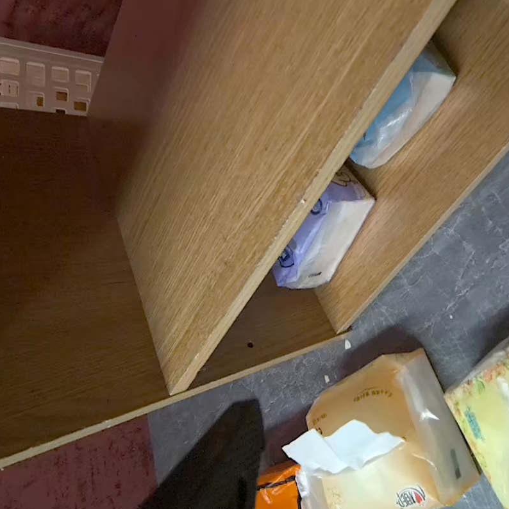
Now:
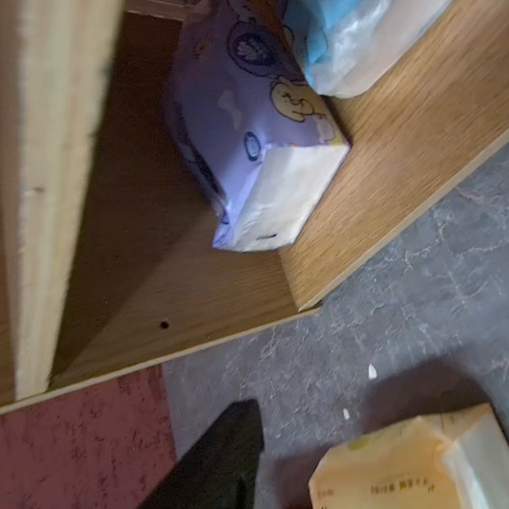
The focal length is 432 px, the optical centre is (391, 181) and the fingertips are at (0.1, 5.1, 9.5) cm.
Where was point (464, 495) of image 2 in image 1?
[408, 395]
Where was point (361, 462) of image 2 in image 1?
[345, 389]
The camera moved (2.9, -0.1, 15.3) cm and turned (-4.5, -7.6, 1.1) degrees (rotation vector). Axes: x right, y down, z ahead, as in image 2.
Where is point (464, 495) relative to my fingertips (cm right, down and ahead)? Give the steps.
Match in image 1: (408, 395)
Lens distortion: small
Corrected for the turn = (408, 395) rotated by (4.5, 7.6, -1.1) degrees = (468, 356)
Disparity in y = 356 - 495 = -139 px
Pixels from centre = 356 - 181 = 175 px
Depth = (focal length * move down - pixels from centre * move ahead) / disparity = (432 * (-0.1) - 175 * 15.3) / (-139) = (-43.2 - 2677.5) / (-139) = -2720.7 / (-139) = 19.6 cm
Right of the camera: about 3.3 cm
Down from the camera: about 13.3 cm
From the fingertips = (right, down, depth) - fingertips = (3.3, 13.3, 19.6) - (0.1, 5.1, 9.5) = (3.2, 8.2, 10.1) cm
Is that point where the fingertips would close? no
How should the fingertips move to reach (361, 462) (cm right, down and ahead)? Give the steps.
Match in image 1: (345, 389)
Lens distortion: small
Corrected for the turn = (345, 389) rotated by (4.5, 7.6, -1.1) degrees = (407, 348)
Disparity in y = 348 - 462 = -114 px
Pixels from centre = 348 - 181 = 167 px
Depth = (focal length * move down - pixels from centre * move ahead) / disparity = (432 * (-0.1) - 167 * 15.3) / (-114) = (-43.2 - 2555.1) / (-114) = -2598.3 / (-114) = 22.8 cm
Right of the camera: about -1.6 cm
Down from the camera: about 13.9 cm
From the fingertips = (right, down, depth) - fingertips = (-1.6, 13.9, 22.8) - (0.1, 5.1, 9.5) = (-1.7, 8.8, 13.3) cm
Is that point where the fingertips would close? no
